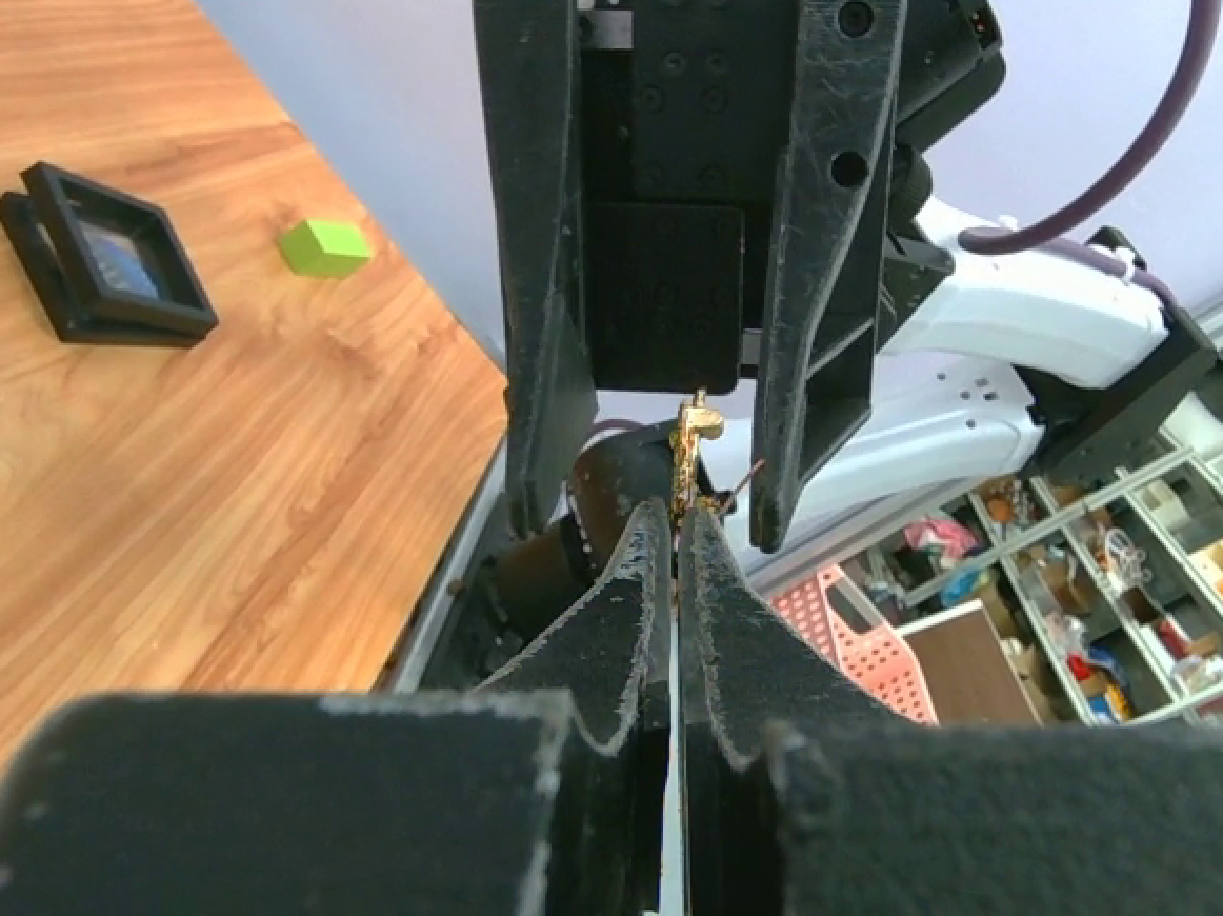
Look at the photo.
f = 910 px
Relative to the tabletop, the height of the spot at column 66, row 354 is 0 inches.
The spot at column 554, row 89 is 10 inches above the tabletop.
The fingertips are 9 inches off the tabletop.
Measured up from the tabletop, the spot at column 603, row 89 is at 10 inches.
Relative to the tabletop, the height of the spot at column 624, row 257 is 9 inches.
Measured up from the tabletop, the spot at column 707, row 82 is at 11 inches.
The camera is 11 inches above the tabletop.
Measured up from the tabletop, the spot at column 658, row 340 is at 9 inches.
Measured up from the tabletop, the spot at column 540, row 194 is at 9 inches.
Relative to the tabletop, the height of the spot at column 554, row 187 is 9 inches.
